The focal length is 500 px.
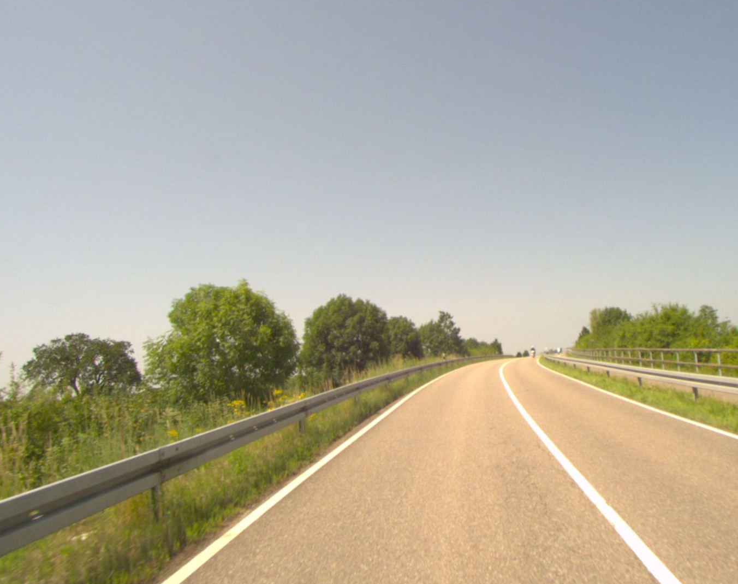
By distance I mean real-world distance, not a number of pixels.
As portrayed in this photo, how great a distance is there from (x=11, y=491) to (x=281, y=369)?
39.6ft

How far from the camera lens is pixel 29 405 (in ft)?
33.2

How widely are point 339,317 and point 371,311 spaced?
6.49ft

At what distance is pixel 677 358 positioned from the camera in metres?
22.2

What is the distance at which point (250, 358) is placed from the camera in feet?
51.9

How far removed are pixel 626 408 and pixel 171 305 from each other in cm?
1427

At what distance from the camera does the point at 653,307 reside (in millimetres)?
28860

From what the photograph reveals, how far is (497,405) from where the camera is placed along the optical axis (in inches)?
575

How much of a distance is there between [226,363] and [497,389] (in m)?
10.6

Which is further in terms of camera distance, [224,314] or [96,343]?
[96,343]

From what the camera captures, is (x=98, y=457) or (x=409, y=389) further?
(x=409, y=389)

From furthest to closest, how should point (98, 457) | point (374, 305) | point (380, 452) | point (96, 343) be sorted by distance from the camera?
point (96, 343)
point (374, 305)
point (380, 452)
point (98, 457)

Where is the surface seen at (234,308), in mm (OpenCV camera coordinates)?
(-4160, 597, 16927)

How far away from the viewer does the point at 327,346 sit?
30.9m

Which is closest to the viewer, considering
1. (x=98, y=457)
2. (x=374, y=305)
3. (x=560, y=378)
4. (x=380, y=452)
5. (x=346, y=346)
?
(x=98, y=457)

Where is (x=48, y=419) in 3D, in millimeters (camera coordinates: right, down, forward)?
(-6210, 2584, 10820)

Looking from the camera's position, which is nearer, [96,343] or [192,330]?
[192,330]

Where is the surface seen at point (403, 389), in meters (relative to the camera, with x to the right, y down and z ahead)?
(1.23, 3.37, 16.89)

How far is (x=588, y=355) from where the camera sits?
1809 inches

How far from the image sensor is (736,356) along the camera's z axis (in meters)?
16.8

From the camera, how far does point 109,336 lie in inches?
3318

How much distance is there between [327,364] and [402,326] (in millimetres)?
16314

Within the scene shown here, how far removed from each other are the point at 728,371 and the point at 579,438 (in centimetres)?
1306
